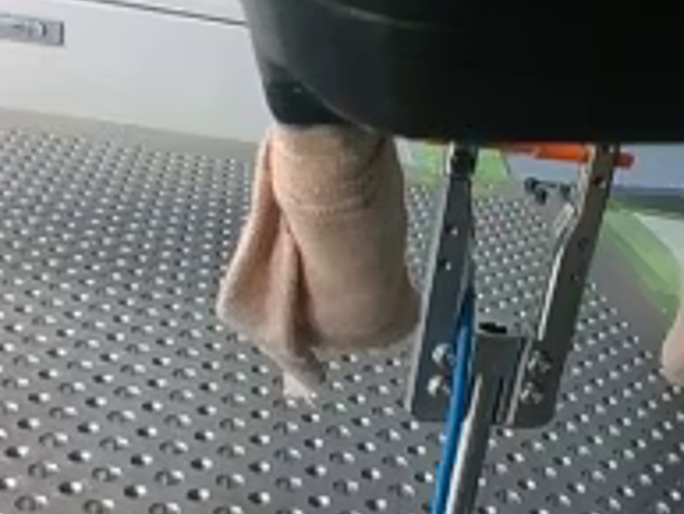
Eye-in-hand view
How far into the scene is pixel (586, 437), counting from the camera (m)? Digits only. 0.454
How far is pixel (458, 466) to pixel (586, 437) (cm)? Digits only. 24.7
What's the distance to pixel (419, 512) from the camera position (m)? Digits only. 0.380
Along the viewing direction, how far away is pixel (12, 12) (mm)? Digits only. 1219
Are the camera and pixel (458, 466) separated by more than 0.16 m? Yes.
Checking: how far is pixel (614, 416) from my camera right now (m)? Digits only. 0.476
